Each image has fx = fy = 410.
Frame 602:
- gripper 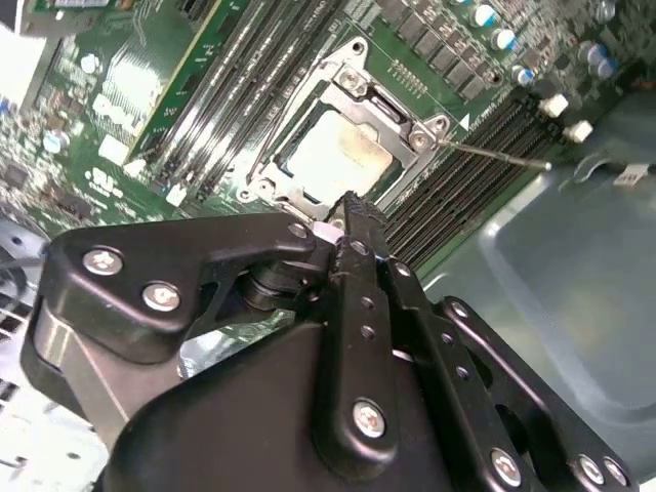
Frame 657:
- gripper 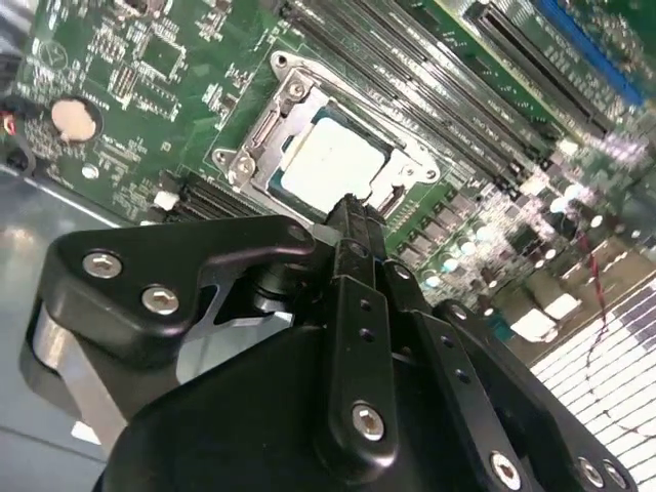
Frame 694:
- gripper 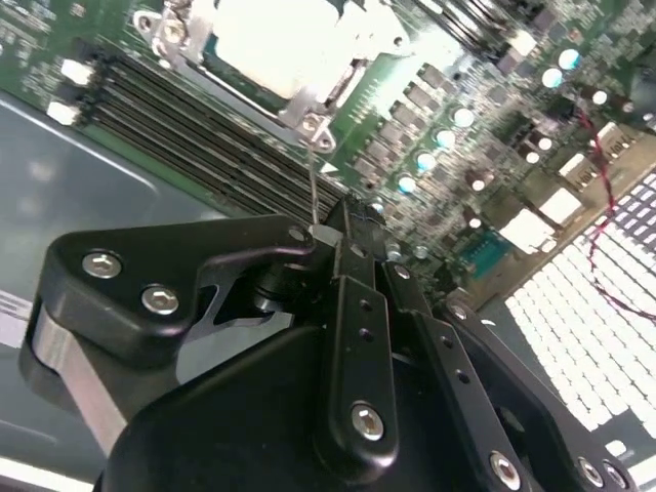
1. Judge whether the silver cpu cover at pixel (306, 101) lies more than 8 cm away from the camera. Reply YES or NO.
YES
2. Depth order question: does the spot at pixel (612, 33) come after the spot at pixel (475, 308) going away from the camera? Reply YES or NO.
NO
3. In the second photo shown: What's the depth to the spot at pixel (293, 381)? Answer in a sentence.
By my estimate, the spot at pixel (293, 381) is 7.2 cm from the camera.
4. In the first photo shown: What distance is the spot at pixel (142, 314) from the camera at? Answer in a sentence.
Seen from the camera, the spot at pixel (142, 314) lies at a depth of 6.5 cm.
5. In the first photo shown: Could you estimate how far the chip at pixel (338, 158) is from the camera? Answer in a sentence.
The z-distance from the camera to the chip at pixel (338, 158) is 20.6 cm.
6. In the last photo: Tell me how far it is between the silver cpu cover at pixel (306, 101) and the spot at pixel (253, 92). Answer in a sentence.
The actual distance between the silver cpu cover at pixel (306, 101) and the spot at pixel (253, 92) is close to 2.5 cm.
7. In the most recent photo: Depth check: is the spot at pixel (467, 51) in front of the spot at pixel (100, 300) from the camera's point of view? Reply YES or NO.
NO
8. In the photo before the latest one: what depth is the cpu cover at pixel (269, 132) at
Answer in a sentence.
The camera sees the cpu cover at pixel (269, 132) at a depth of 19.6 cm.
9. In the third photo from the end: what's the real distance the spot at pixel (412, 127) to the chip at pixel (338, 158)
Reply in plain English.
Straight-line distance, the spot at pixel (412, 127) to the chip at pixel (338, 158): 4.0 cm.
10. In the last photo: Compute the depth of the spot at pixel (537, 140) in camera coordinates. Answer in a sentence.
The camera sees the spot at pixel (537, 140) at a depth of 19.2 cm.
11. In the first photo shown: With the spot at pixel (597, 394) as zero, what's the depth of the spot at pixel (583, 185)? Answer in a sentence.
The spot at pixel (583, 185) is farther from the camera than the spot at pixel (597, 394) by 5.8 cm.
